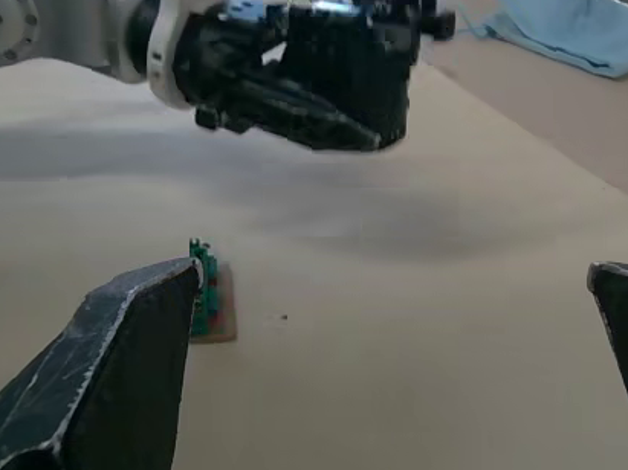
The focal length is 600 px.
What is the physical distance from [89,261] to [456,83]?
0.354 meters

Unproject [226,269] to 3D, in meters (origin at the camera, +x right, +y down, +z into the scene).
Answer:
(-0.042, 0.017, 0.295)

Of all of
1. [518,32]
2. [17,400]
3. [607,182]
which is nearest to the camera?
[17,400]

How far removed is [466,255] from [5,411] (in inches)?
10.78

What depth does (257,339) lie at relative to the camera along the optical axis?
258mm

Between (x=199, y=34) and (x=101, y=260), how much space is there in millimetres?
118

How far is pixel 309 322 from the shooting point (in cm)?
26.8

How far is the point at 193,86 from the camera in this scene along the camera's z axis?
0.293 metres

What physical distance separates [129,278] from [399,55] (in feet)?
0.657

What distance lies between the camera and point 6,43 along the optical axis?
1.026 feet

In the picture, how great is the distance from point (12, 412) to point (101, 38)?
0.948ft

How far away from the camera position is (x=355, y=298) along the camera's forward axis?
0.927 ft

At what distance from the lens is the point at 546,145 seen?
42.7cm

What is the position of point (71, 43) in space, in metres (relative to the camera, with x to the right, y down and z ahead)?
(-0.127, -0.100, 0.317)

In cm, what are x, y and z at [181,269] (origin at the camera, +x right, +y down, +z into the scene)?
(-2.1, 0.5, 9.6)

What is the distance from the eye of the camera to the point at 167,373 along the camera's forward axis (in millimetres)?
87

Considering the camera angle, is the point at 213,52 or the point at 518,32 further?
the point at 518,32

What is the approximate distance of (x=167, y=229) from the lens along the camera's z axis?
0.317 meters

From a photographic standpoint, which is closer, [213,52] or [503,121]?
[213,52]

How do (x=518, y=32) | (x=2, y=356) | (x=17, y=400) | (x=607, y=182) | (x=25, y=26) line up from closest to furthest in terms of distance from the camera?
(x=17, y=400) < (x=2, y=356) < (x=25, y=26) < (x=607, y=182) < (x=518, y=32)

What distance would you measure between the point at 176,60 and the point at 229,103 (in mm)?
34

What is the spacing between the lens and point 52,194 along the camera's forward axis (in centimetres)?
33.8

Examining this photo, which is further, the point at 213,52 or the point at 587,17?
the point at 587,17
